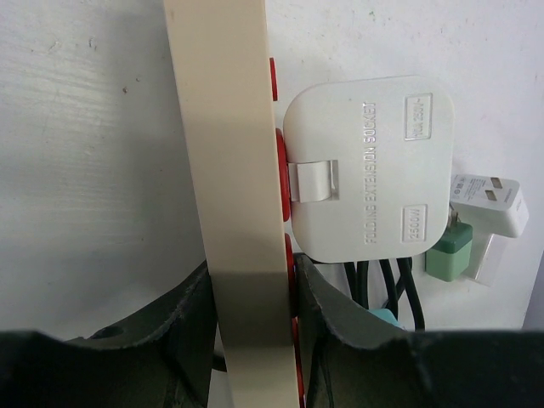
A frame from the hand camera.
What's the range from the camera to the white plug @ (489, 201)? A rough figure will do. Use a full sentence. The distance between the camera and the white plug @ (489, 201) comes out to 28 cm.
What's the range from the camera to the green adapter @ (448, 252)? A rough figure will do. Use a full sentence. The distance between the camera and the green adapter @ (448, 252) comes out to 29 cm.
What's the range from the camera to the cream power strip @ (235, 170)? A rough figure will do. Use a full sentence. The distance between the camera and the cream power strip @ (235, 170) comes out to 10 cm.
What's the range from the camera to point (342, 70)? A rough figure will do. Use a full sentence. The distance between the camera and point (342, 70) comes out to 20 cm.
What's the range from the camera to the white folding extension socket @ (367, 161)? A rough figure will do. Use a full sentence. The distance between the camera and the white folding extension socket @ (367, 161) comes out to 11 cm.
